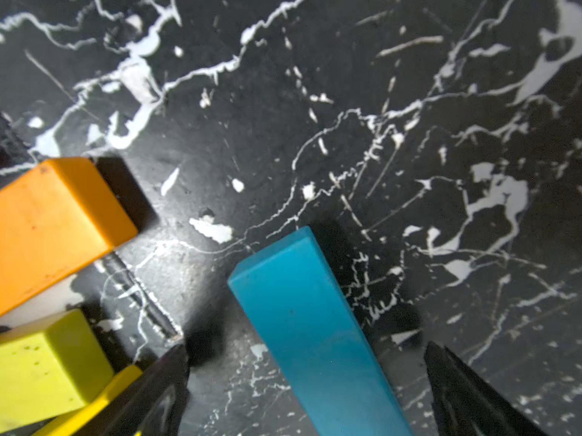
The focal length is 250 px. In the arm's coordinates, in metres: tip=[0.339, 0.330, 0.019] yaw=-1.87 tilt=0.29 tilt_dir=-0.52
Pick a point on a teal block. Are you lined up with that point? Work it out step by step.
Teal block: at (310, 329)
Where the gripper would land: (311, 357)
Gap right in the image: about -0.001 m
Gap up in the image: about 0.019 m
Image right, in the arm's axes = (cos(yaw), sin(yaw)) = (cos(-1.87), sin(-1.87)) = (-0.295, -0.956)
Image up, in the arm's axes = (-sin(yaw), cos(yaw)) = (0.956, -0.295)
Move = gap right * image right + gap up * image up = -0.001 * (-0.295, -0.956) + 0.019 * (0.956, -0.295) = (0.018, -0.005) m
Target = tip + move = (0.339, 0.330) + (0.018, -0.005) = (0.357, 0.325) m
Length of the move = sqrt(0.018^2 + (-0.005)^2) = 0.019 m
Lined up (within 0.02 m)? 0.019 < 0.02, so yes
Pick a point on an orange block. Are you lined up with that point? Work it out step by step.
Orange block: at (36, 235)
Where the gripper would land: (311, 357)
Gap right in the image: about -0.082 m
Gap up in the image: about 0.048 m
Image right, in the arm's axes = (cos(yaw), sin(yaw)) = (cos(-1.87), sin(-1.87)) = (-0.295, -0.956)
Image up, in the arm's axes = (-sin(yaw), cos(yaw)) = (0.956, -0.295)
Move = gap right * image right + gap up * image up = -0.082 * (-0.295, -0.956) + 0.048 * (0.956, -0.295) = (0.070, 0.064) m
Target = tip + move = (0.339, 0.330) + (0.070, 0.064) = (0.409, 0.394) m
Length of the move = sqrt(0.070^2 + 0.064^2) = 0.095 m
Lined up (within 0.02 m)? 0.095 >= 0.02, so no
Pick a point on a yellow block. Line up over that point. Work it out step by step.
Yellow block: at (25, 370)
Where the gripper would land: (311, 357)
Gap right in the image: about -0.094 m
Gap up in the image: about 0.006 m (measured parallel to the ground, though from here the point appears below the landing spot)
Image right, in the arm's axes = (cos(yaw), sin(yaw)) = (cos(-1.87), sin(-1.87)) = (-0.295, -0.956)
Image up, in the arm's axes = (-sin(yaw), cos(yaw)) = (0.956, -0.295)
Move = gap right * image right + gap up * image up = -0.094 * (-0.295, -0.956) + 0.006 * (0.956, -0.295) = (0.033, 0.088) m
Target = tip + move = (0.339, 0.330) + (0.033, 0.088) = (0.372, 0.418) m
Length of the move = sqrt(0.033^2 + 0.088^2) = 0.094 m
Lined up before moving (within 0.02 m)? 0.094 >= 0.02, so no
